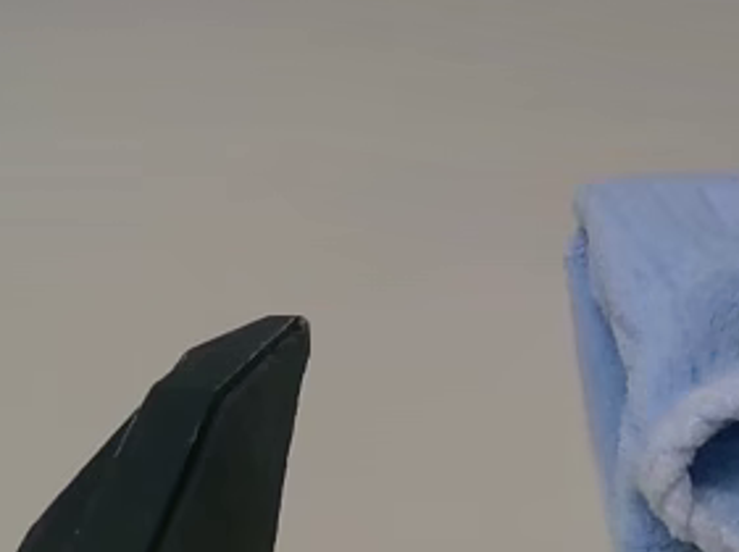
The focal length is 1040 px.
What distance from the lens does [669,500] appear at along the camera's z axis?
0.17 metres

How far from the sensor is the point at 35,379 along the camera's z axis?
0.905 feet

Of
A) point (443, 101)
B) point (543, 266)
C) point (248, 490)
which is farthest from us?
point (443, 101)

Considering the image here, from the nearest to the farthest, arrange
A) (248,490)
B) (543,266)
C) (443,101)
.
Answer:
1. (248,490)
2. (543,266)
3. (443,101)

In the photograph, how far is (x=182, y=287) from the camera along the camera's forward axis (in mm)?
315

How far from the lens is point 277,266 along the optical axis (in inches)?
12.73

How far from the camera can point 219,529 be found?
0.317 ft

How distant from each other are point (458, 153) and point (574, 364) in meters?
0.15

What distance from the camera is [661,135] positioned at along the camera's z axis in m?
0.40

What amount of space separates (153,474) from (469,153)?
0.31 m

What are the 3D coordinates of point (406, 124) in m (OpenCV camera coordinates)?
(0.016, -0.061, 0.422)

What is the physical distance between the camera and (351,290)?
306mm

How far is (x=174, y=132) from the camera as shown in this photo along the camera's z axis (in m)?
0.43

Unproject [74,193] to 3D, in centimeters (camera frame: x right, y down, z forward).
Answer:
(-10.4, -3.0, 38.4)

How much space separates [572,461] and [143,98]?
30.3 cm

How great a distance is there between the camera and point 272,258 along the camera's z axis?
0.33 metres

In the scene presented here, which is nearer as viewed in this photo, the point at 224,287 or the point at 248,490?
the point at 248,490

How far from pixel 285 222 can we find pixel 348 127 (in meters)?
0.09

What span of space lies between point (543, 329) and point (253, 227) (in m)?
0.11

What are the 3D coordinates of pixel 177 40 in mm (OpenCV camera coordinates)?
(-97, -120, 544)

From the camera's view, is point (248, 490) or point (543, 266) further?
point (543, 266)

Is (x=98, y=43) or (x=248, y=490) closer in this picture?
(x=248, y=490)

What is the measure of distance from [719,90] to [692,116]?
3.7cm
